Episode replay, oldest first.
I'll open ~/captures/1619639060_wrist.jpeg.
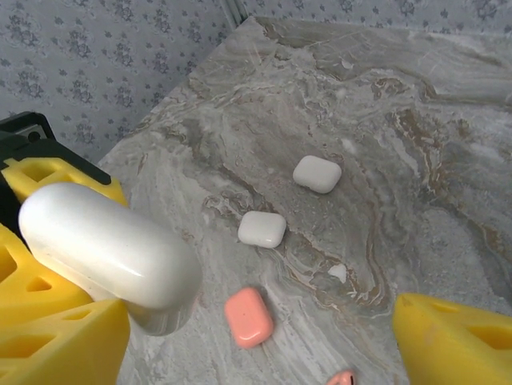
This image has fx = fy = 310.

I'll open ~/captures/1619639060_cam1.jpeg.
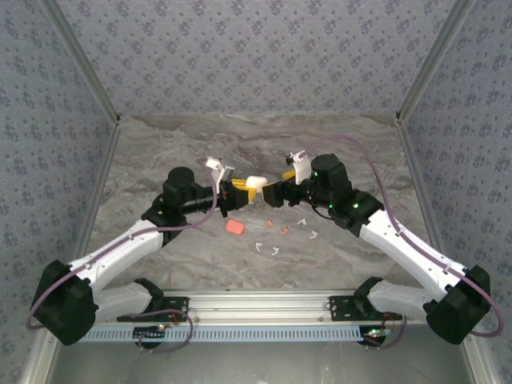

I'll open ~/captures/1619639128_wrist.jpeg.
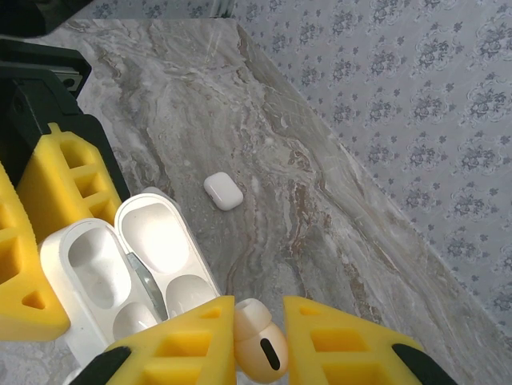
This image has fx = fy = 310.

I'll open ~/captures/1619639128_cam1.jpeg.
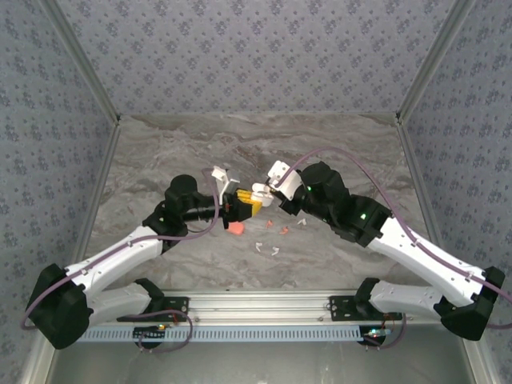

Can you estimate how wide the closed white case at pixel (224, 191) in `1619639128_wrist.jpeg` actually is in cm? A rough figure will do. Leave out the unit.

6

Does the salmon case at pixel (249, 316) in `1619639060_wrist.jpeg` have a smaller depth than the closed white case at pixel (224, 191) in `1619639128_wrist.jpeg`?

yes

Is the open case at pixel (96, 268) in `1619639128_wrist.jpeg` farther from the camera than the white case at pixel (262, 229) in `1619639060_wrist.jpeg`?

no

